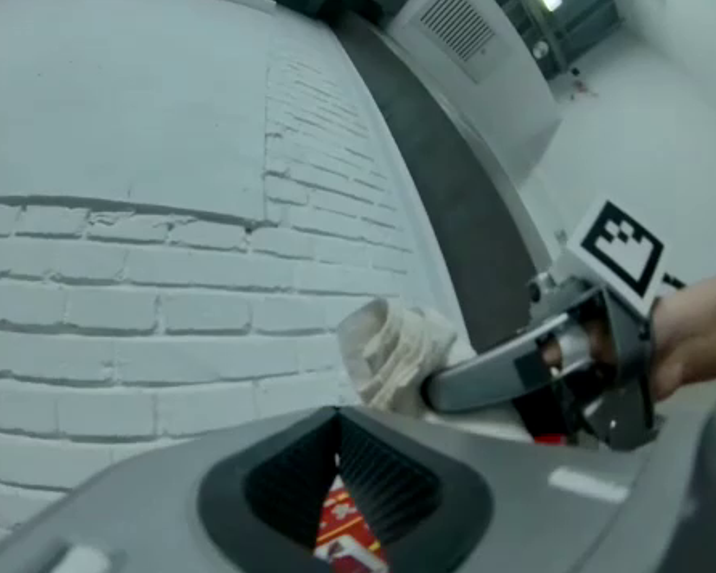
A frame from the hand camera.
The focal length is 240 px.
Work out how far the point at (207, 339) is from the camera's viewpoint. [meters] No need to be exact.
0.27 m.
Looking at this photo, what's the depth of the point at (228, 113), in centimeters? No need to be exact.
42 cm.
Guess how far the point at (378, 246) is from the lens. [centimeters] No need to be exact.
54 cm.
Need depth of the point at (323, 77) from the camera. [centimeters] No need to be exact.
77 cm.
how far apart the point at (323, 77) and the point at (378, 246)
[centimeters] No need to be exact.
78 cm.
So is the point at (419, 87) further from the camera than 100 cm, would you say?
No.
